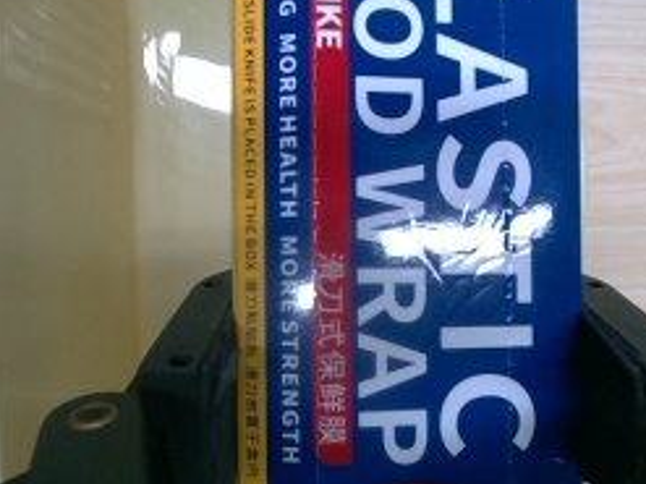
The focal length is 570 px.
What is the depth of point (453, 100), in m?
0.086
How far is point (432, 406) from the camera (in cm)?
8.4
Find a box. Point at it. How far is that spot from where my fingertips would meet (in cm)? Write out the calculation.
Where the fingertips would meet: at (388, 312), depth ≈ 11.4 cm
Box: at (406, 58), depth ≈ 8.6 cm
Forward = object depth - fingertip depth = 8.6 - 11.4 = -2.8 cm
Right of the fingertips ≈ 0.0 cm
Down from the fingertips ≈ -4.0 cm
Total distance = √(forward² + right² + down²) = √((-2.8)² + 0.0² + (-4.0)²) = 4.9 cm
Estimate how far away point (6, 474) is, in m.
0.148
